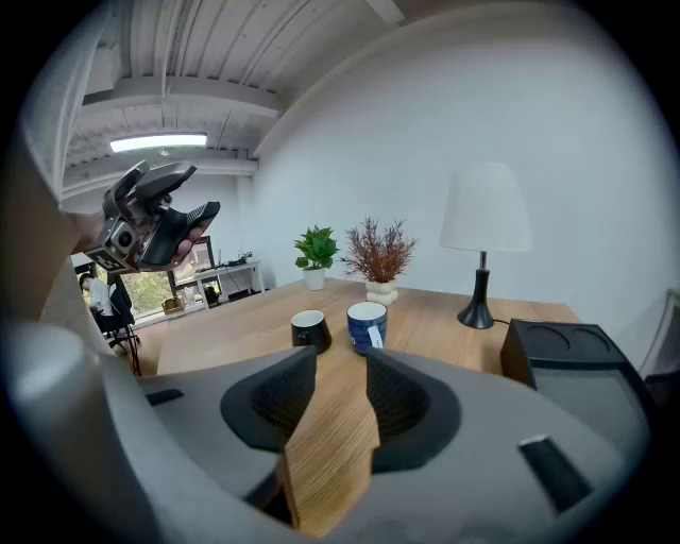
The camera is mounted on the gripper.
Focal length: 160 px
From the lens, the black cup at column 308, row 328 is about 304 millimeters away.
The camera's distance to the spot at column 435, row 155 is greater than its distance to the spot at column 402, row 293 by 146 millimeters.
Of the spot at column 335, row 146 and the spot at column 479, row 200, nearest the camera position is the spot at column 479, row 200.
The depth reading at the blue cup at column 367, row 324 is 266 millimeters.
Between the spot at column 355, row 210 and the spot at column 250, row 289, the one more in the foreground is the spot at column 355, row 210.
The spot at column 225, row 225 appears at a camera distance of 2707 millimeters.
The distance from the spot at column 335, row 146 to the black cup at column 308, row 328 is 1524 millimeters.
